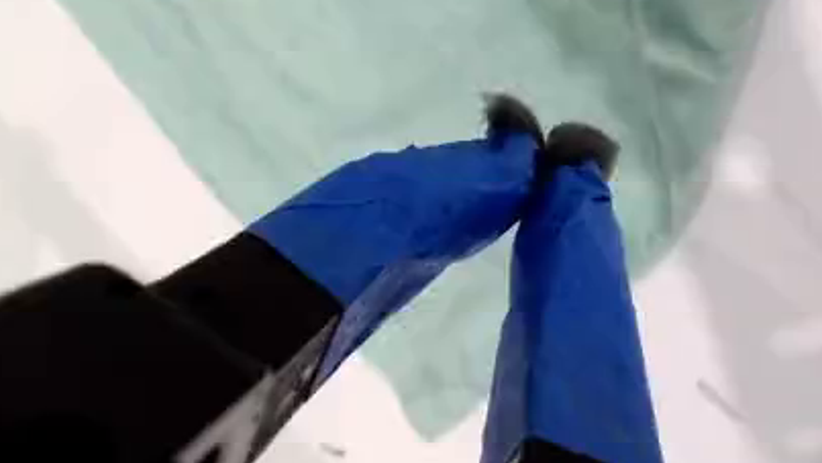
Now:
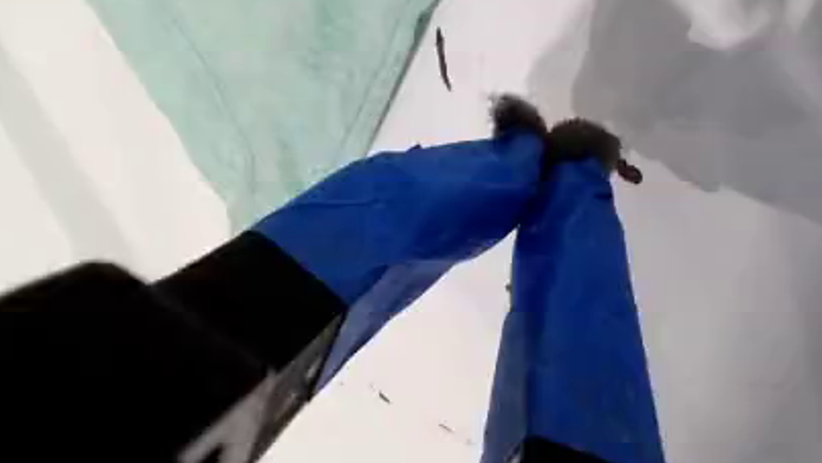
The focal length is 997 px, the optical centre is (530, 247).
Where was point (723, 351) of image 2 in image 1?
[815, 450]
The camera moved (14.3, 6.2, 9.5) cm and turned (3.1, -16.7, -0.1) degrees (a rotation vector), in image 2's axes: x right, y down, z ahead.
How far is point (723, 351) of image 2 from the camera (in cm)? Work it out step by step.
Match in image 1: (815, 450)
Lens distortion: small
With the camera's turn undone = (815, 450) rotated by (-3.1, 16.7, 0.1) degrees = (1175, 542)
Disparity in x = 1175 - 723 = 452 px
Pixels from centre = 1175 - 530 = 645 px
Depth = (focal length · move right - pixels from centre · move ahead) / disparity = (997 · 14.3 - 645 · 9.5) / 452 = (14257.1 - 6127.5) / 452 = 8129.6 / 452 = 18.0 cm
